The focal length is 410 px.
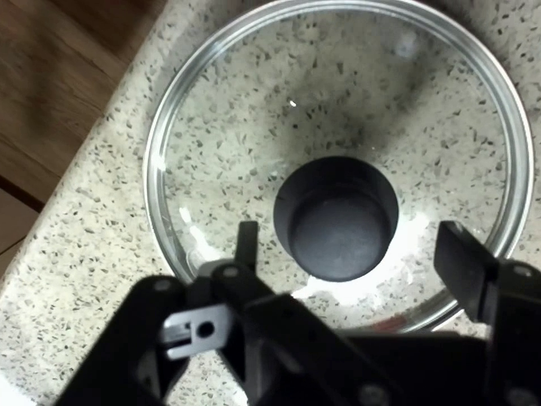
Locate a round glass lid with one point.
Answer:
(339, 106)

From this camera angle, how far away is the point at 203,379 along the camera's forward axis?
10.60 inches

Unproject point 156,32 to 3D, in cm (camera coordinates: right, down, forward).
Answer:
(-5.5, -8.3, 20.1)

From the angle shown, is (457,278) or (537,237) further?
(537,237)

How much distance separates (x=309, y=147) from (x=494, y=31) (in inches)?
3.90

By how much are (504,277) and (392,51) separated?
116mm

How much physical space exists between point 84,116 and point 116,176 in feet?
3.221

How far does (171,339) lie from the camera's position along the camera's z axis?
0.113 m

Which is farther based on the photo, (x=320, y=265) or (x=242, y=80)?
(x=242, y=80)

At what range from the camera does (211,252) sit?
23.7 cm

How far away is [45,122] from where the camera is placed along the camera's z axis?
1107mm

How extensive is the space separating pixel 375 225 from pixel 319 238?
22 millimetres

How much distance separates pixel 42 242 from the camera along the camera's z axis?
24.4cm

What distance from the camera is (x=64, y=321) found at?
262mm

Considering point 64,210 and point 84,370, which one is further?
point 64,210

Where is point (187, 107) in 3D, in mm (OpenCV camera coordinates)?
(-42, -48, 209)

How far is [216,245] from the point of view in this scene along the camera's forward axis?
235mm

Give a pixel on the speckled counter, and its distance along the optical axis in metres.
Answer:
(75, 270), 0.248 metres

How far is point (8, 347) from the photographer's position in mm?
273
